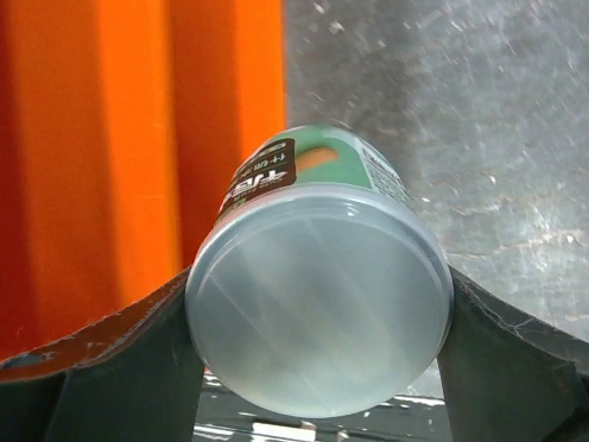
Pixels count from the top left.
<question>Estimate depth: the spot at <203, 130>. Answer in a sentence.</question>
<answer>It's roughly 46.8 cm from the lens.</answer>
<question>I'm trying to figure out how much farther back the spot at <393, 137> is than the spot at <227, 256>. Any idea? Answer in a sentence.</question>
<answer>It's 30.6 cm deeper.</answer>
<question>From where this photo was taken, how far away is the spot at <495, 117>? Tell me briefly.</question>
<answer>Approximately 38.1 cm.</answer>
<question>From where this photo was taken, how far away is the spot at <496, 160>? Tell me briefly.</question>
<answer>Roughly 38.4 cm from the viewpoint.</answer>
